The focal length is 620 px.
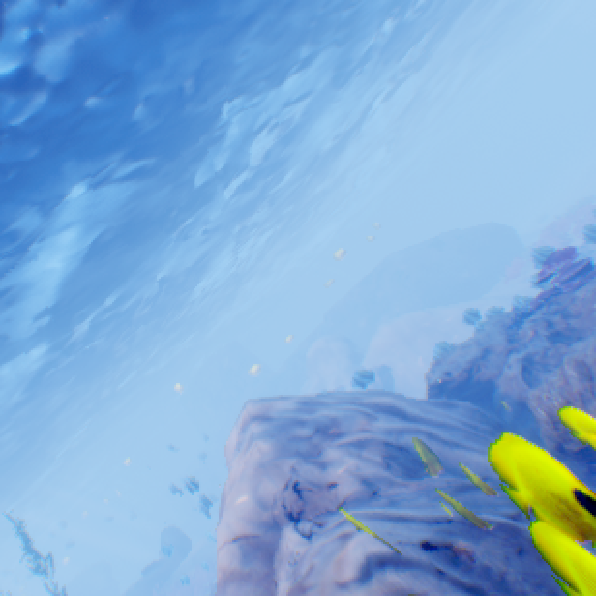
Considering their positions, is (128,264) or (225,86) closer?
(225,86)

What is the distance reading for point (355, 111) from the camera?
33.0m

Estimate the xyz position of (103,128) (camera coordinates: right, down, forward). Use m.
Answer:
(-4.71, -4.10, 14.07)

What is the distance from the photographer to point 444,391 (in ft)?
41.7

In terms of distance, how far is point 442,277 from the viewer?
40.6m

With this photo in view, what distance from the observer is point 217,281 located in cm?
3954

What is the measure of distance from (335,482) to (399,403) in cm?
256

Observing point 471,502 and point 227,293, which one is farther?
point 227,293

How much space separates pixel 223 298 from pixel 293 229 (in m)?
7.35

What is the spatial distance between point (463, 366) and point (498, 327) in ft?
5.59

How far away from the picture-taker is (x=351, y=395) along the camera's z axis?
10626 millimetres

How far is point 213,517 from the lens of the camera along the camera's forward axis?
6331 centimetres

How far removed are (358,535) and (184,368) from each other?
185 ft

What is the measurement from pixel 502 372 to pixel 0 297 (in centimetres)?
1297

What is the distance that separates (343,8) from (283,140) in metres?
7.18

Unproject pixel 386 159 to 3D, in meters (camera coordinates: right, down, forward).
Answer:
(7.27, -12.38, 56.03)

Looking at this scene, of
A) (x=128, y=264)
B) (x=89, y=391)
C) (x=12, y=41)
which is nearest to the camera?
(x=12, y=41)

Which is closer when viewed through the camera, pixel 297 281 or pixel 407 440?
pixel 407 440

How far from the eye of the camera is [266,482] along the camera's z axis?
323 inches

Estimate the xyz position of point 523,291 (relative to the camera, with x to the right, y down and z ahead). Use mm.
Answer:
(10117, -499, 31452)

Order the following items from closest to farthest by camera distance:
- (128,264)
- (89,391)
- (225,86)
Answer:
(225,86) → (128,264) → (89,391)

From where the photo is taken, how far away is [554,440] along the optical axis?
333 inches

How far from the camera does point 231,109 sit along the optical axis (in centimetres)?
1947
